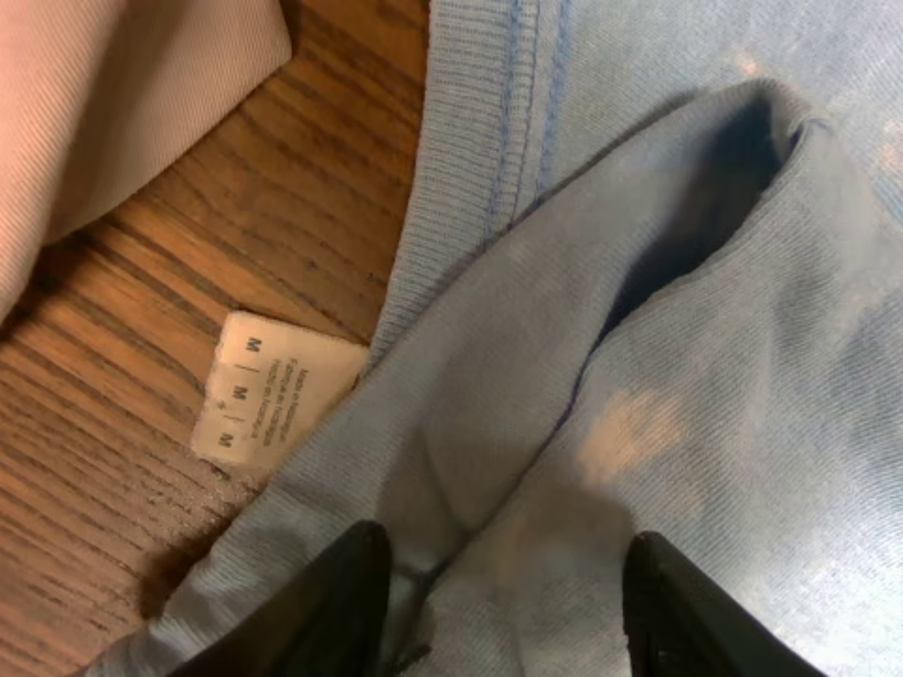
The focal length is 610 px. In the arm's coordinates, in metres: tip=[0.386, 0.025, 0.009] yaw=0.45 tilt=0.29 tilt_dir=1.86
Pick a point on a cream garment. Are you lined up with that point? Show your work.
Cream garment: pixel (68, 93)
Going straight down, the gripper lands at: (505, 551)
Error right in the image: about -0.053 m
Error up in the image: about 0.065 m
Image right, in the arm's axes = (cos(yaw), sin(yaw)) = (cos(0.45), sin(0.45)) = (0.900, 0.435)
Image up, in the arm's axes = (-sin(yaw), cos(yaw)) = (-0.435, 0.900)
Move = error right * image right + error up * image up = -0.053 * (0.900, 0.435) + 0.065 * (-0.435, 0.900) = (-0.076, 0.035) m
Target = tip + move = (0.386, 0.025) + (-0.076, 0.035) = (0.310, 0.060) m
Length of the move = sqrt((-0.076)^2 + 0.035^2) = 0.084 m
Lined up (within 0.02 m)? 0.084 >= 0.02, so no
